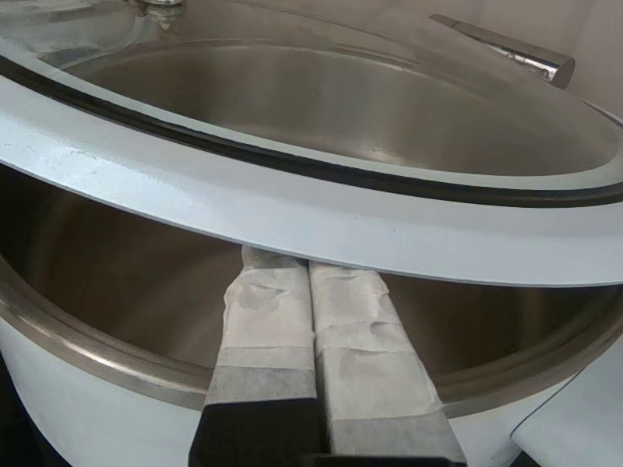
Relative to the camera, point 462,362 sits at a depth of 25.8 centimeters.
Out of point 22,242 and point 530,409, closest to the camera is point 530,409.
Looking through the camera, point 607,436 is about 17.5 centimeters away.
From the viewpoint of this photo, point 110,391 is 13.5 centimeters away.
